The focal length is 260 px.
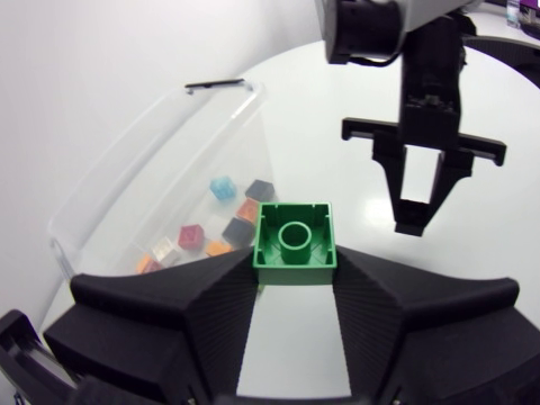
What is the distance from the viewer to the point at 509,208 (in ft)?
0.794

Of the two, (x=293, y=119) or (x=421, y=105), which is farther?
(x=293, y=119)

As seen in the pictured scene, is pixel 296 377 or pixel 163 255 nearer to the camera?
pixel 163 255

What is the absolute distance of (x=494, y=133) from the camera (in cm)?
32.3

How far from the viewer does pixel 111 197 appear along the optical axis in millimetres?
298

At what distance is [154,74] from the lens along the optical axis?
53.8 centimetres

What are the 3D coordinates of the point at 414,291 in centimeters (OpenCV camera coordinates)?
(2.9, 1.9, 4.4)

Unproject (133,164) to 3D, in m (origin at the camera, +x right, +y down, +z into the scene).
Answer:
(-0.193, -0.049, 0.319)

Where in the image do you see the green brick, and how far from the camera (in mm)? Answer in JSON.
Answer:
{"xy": [295, 235], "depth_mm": 106}

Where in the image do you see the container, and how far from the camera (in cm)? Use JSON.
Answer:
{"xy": [159, 146], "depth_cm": 34.7}

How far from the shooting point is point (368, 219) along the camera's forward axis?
0.317 metres

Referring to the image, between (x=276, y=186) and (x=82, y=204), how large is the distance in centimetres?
28.9

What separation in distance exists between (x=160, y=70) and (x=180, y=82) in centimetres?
7.7

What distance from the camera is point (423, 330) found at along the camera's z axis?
0.035 meters

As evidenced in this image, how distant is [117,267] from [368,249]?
0.875 ft

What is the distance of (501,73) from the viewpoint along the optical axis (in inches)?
16.68

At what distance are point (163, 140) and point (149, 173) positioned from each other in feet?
0.180

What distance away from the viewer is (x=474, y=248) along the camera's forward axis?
0.238 m

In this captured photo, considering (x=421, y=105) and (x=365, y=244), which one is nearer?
(x=421, y=105)
